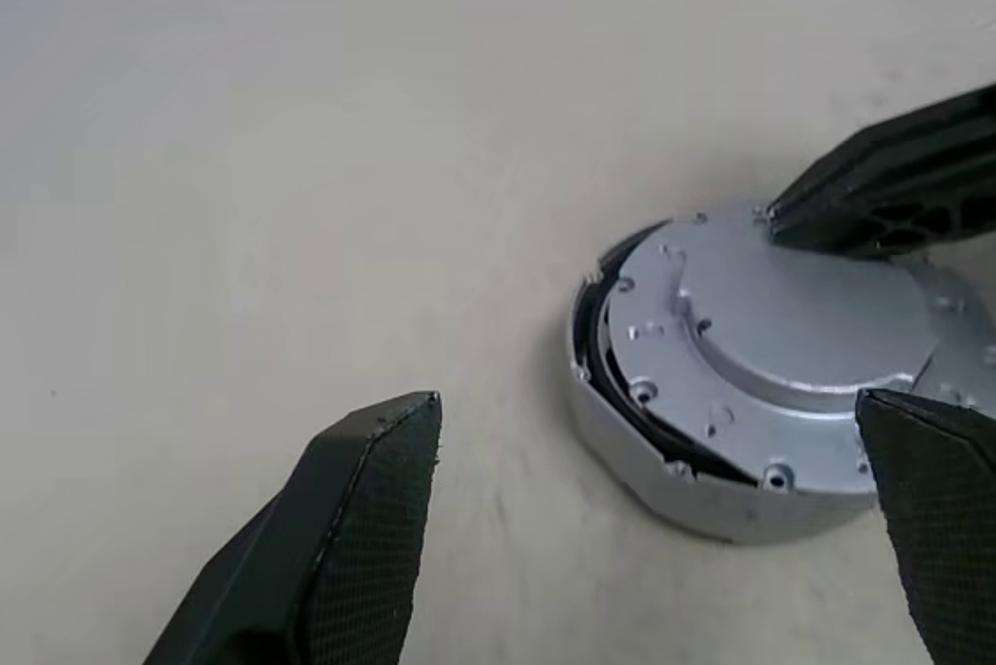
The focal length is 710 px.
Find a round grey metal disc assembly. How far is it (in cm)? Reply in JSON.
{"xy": [726, 348], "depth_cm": 14.4}
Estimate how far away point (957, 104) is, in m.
0.15
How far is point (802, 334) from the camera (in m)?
0.15
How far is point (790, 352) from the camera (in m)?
0.14
